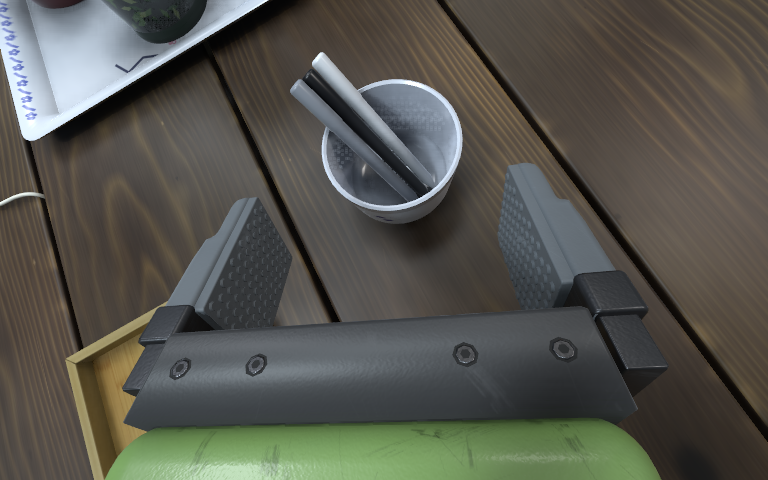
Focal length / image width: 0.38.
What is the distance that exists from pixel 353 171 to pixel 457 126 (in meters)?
0.091

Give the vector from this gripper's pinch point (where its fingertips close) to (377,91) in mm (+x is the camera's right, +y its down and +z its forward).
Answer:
(-4, -87, 71)

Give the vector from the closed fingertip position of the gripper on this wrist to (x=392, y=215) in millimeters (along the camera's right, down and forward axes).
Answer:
(5, -6, 63)

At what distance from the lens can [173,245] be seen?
26.9cm

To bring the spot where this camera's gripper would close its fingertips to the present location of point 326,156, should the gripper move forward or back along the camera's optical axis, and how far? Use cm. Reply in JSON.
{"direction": "forward", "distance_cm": 6.2}

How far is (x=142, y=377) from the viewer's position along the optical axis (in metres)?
0.076

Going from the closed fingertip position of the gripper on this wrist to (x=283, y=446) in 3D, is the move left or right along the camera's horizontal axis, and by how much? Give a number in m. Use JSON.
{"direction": "left", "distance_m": 0.018}

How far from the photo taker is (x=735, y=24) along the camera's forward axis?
23.3 centimetres

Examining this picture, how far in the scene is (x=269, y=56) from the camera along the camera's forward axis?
29.1cm

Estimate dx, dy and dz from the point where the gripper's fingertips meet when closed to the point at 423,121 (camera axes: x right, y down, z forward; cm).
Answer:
(2.8, -7.5, 9.2)

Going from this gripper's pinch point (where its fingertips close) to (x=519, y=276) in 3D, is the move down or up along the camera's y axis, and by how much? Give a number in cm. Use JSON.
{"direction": "down", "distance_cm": 2.2}

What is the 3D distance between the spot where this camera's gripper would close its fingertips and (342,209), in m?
0.126

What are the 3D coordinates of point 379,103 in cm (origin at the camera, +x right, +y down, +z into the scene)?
(-0.3, -9.3, 21.2)

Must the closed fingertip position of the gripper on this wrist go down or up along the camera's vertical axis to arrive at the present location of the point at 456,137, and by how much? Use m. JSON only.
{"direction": "up", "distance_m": 0.052}

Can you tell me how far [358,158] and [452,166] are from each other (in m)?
0.091

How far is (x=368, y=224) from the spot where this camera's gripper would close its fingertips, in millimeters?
116

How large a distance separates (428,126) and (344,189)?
81 mm

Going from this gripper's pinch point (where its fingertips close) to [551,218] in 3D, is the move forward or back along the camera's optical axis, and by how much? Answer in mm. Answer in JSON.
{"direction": "back", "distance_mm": 42}

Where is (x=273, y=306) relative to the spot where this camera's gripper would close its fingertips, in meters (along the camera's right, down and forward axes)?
(-0.045, 0.036, -0.004)

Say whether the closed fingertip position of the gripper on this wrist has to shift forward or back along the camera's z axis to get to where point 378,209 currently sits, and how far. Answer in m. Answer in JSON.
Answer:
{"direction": "forward", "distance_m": 0.051}
